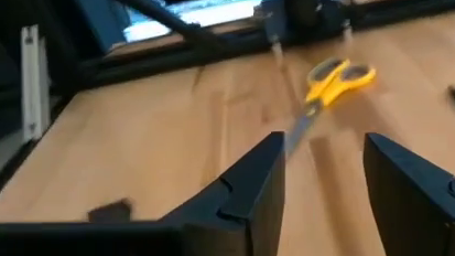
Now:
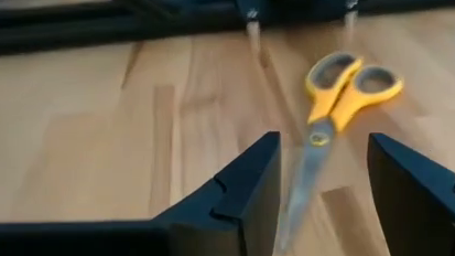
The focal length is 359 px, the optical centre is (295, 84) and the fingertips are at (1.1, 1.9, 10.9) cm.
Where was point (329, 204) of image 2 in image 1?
[314, 148]
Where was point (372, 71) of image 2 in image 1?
[354, 67]
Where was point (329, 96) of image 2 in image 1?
[321, 85]
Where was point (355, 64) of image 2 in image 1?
[343, 64]
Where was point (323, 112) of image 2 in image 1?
[315, 95]
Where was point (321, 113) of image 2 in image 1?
[314, 95]
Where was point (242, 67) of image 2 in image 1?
[269, 75]
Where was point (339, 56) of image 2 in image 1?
[334, 60]
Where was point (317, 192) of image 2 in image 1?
[306, 140]
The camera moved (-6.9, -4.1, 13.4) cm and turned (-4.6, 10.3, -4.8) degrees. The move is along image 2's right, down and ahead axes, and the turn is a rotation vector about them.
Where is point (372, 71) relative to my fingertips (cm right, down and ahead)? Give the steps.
In image 1: (354, 67)
Lens distortion: small
Corrected for the turn = (354, 67) rotated by (4.6, -10.3, 4.8) degrees = (292, 41)
Parallax in x = 292 - 372 = -80 px
Pixels from centre = 292 - 295 = -3 px
Depth = (focal length * move right - pixels from centre * move ahead) / parallax = (359 * (-6.9) - (-3) * 13.4) / (-80) = (-2477.1 - (-40.2)) / (-80) = -2436.9 / (-80) = 30.5 cm
Right of the camera = (x - centre x) * depth / focal length = (372 - 295) * 30.5 / 359 = 6.5 cm
Down from the camera = (y - centre y) * depth / focal length = (71 - 84) * 30.5 / 359 = -1.1 cm
Offset = (right, down, depth) - fingertips = (6.5, -1.1, 30.5) - (1.1, 1.9, 10.9) = (5.4, -3.0, 19.6) cm
Between the fingers? no
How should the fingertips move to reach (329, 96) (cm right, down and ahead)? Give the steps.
In image 1: (321, 85)
Lens distortion: small
Corrected for the turn = (321, 85) rotated by (4.6, -10.3, 4.8) degrees = (257, 56)
Parallax in x = 257 - 329 = -72 px
Pixels from centre = 257 - 295 = -38 px
Depth = (focal length * move right - pixels from centre * move ahead) / parallax = (359 * (-6.9) - (-38) * 13.4) / (-72) = (-2477.1 - (-509.2)) / (-72) = -1967.9 / (-72) = 27.3 cm
Right of the camera = (x - centre x) * depth / focal length = (329 - 295) * 27.3 / 359 = 2.6 cm
Down from the camera = (y - centre y) * depth / focal length = (96 - 84) * 27.3 / 359 = 0.9 cm
Offset = (right, down, depth) - fingertips = (2.6, 0.9, 27.3) - (1.1, 1.9, 10.9) = (1.5, -1.0, 16.4) cm
Between the fingers? no
